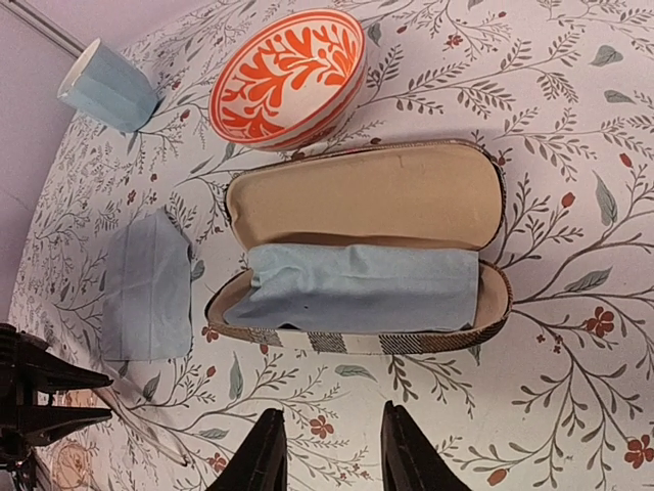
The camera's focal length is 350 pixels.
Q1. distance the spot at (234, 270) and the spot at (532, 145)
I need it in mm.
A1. 213 mm.

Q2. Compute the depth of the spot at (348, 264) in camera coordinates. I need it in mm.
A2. 187 mm.

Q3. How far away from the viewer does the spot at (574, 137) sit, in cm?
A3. 16.6 cm.

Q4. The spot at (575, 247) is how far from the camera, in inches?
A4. 6.0 in.

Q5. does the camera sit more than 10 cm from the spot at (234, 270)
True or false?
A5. True.

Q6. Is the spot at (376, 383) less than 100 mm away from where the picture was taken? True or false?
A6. False.

